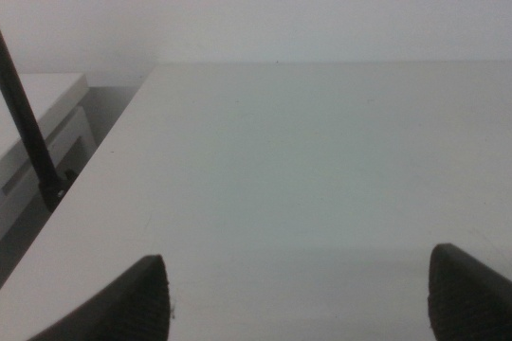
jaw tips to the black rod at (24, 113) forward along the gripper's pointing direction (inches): 11.7
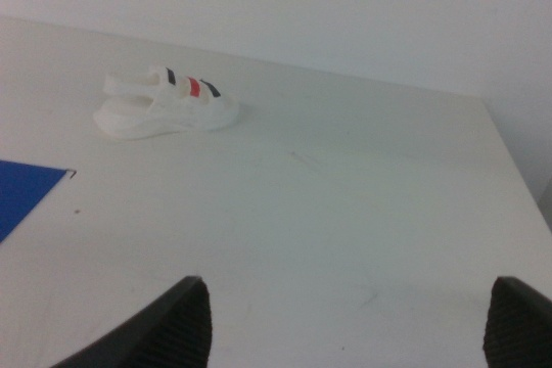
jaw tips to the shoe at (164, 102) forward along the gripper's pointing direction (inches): 12.1
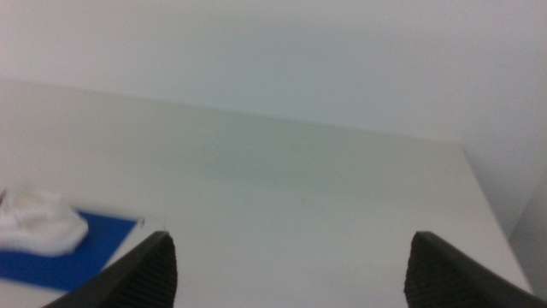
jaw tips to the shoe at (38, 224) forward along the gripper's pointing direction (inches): 8.4
